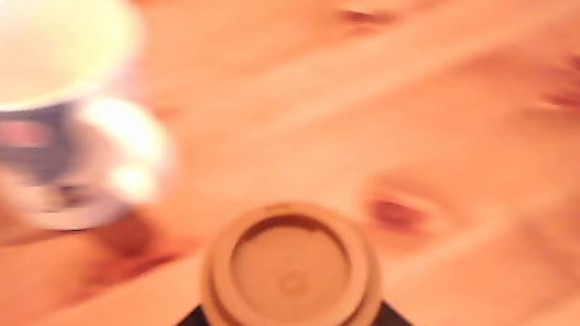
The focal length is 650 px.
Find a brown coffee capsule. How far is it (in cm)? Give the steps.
Position in the image: (290, 283)
Edge pixels: (200, 285), (381, 285)
Size in pixels = 381 − 200 = 181 px
Physical size ≈ 3.0 cm
Depth = focal length × physical size ÷ size in pixels = 650 × 3.0 ÷ 181 = 10.8 cm
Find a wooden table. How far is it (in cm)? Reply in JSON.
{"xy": [517, 168], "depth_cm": 29.7}
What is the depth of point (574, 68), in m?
0.342
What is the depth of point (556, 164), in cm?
29.8
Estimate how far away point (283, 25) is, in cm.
38.0
